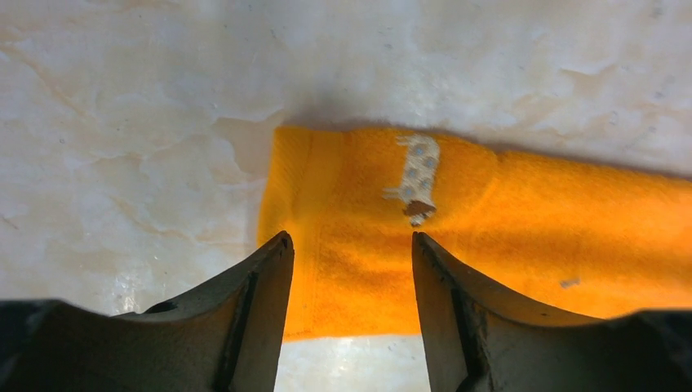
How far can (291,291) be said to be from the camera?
181 millimetres

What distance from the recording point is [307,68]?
13.9cm

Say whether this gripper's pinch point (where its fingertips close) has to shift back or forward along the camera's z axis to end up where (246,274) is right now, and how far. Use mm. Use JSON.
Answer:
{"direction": "back", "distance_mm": 53}

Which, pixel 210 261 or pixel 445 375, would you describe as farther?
pixel 210 261

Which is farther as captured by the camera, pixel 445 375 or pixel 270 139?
pixel 270 139

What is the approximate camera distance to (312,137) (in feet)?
0.48

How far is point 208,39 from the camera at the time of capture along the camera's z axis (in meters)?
0.13

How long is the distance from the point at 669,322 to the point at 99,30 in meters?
0.17

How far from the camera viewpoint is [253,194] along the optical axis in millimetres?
160

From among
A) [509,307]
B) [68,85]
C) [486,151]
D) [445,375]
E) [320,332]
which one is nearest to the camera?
[509,307]

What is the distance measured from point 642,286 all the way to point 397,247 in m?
0.15

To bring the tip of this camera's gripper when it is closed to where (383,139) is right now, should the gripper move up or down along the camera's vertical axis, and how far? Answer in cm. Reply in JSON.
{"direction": "up", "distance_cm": 4.4}

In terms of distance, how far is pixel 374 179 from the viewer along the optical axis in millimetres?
159

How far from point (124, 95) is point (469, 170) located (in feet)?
0.48

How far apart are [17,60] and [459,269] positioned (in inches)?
6.54

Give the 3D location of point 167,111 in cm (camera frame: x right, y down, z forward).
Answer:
(-7.3, -3.3, 13.8)

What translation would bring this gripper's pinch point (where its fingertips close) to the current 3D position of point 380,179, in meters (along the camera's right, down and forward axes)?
(0.013, -0.027, 0.010)

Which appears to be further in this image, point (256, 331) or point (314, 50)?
point (314, 50)

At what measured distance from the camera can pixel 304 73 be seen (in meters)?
0.14

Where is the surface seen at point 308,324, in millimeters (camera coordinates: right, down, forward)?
(-24, 71, 195)

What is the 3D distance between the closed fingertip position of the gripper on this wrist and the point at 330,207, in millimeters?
21

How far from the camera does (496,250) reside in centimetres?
18.3

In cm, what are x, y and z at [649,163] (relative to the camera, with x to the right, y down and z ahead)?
(15.7, -1.7, 18.3)

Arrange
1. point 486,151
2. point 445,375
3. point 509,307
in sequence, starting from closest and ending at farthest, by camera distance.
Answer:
1. point 509,307
2. point 445,375
3. point 486,151

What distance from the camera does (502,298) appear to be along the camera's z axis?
0.08 metres

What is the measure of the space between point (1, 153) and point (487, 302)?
182 mm
